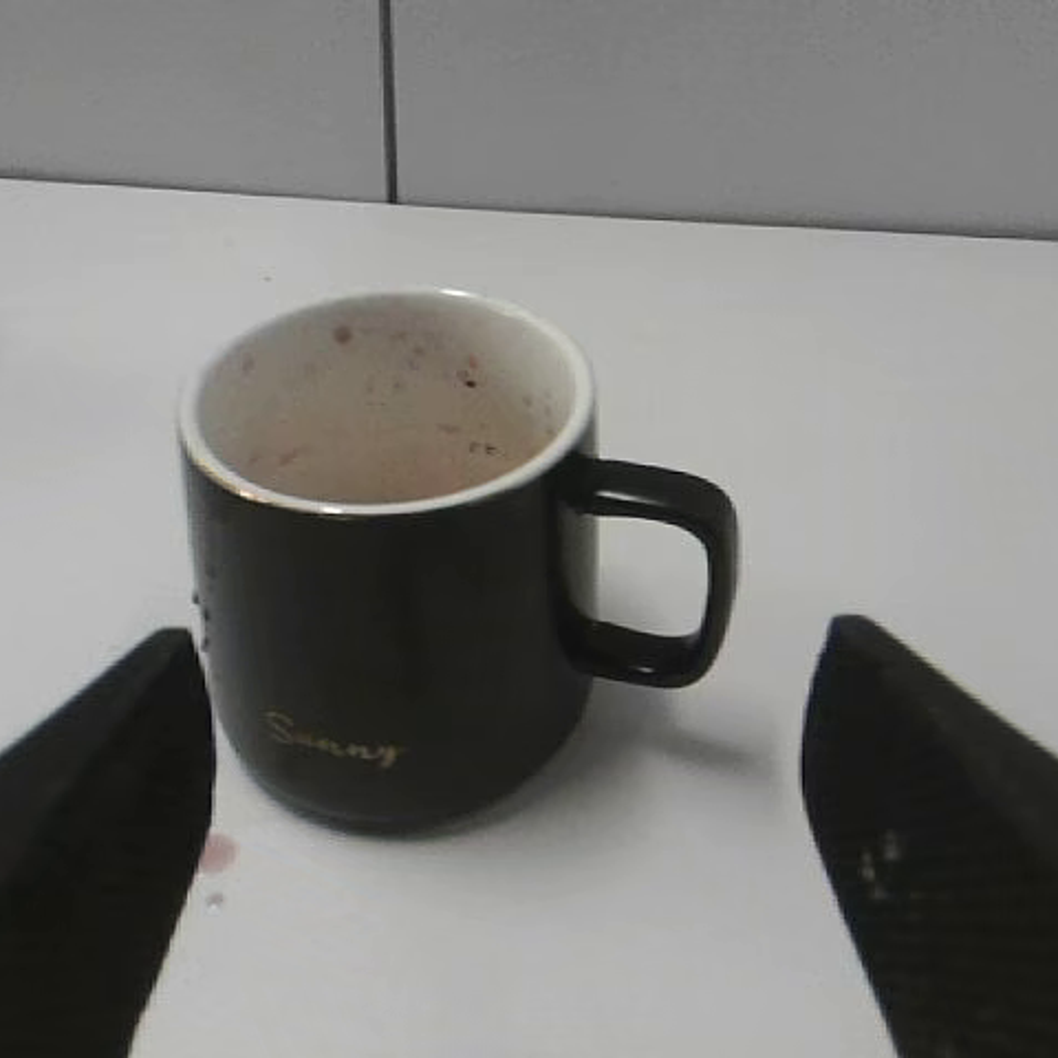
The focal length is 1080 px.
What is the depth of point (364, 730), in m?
0.21
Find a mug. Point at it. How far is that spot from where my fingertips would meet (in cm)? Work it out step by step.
Where the fingertips would meet: at (516, 715), depth ≈ 12.1 cm
Mug: at (397, 483), depth ≈ 26.7 cm
Forward = object depth − fingertip depth = 26.7 − 12.1 = 14.6 cm
Right of the fingertips ≈ -3.1 cm
Down from the fingertips ≈ -2.7 cm
Straight-line distance = √(forward² + right² + down²) = √(14.6² + (-3.1)² + (-2.7)²) = 15.2 cm
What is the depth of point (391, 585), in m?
0.19
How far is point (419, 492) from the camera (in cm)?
26.8
